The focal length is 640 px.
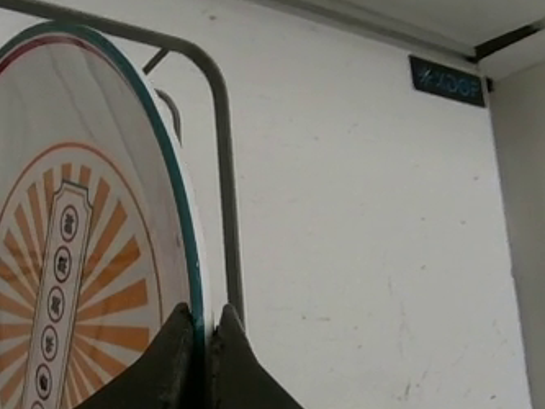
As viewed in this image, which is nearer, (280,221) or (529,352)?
(280,221)

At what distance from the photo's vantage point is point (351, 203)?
49.7 cm

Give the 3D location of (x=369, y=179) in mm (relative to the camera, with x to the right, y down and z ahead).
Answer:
(75, -19, 515)

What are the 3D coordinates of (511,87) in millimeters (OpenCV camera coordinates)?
(252, -122, 702)

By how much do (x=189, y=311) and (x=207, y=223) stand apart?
0.276m

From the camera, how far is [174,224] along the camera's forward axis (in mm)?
152

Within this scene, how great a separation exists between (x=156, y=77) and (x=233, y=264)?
5.09 inches

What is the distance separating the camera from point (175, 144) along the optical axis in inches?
6.07

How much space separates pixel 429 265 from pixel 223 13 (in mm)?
260

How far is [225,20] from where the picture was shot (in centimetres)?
45.9

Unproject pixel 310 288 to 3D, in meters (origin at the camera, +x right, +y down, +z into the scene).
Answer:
(0.026, 0.060, 0.452)

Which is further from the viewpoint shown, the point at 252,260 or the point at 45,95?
the point at 252,260

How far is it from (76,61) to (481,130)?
514 millimetres

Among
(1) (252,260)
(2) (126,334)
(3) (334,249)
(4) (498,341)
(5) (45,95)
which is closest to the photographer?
(2) (126,334)

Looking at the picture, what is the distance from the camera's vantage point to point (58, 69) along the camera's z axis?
195 millimetres

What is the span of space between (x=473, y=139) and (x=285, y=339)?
0.991 feet

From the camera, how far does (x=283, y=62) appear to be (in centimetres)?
48.7

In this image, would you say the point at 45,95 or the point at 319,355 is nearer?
the point at 45,95

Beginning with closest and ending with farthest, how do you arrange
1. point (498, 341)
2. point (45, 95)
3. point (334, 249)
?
1. point (45, 95)
2. point (334, 249)
3. point (498, 341)

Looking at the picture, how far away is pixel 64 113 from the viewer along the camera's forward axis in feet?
0.637

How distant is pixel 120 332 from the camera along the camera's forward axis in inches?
6.73

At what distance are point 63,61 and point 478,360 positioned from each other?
46.7cm

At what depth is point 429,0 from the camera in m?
0.569
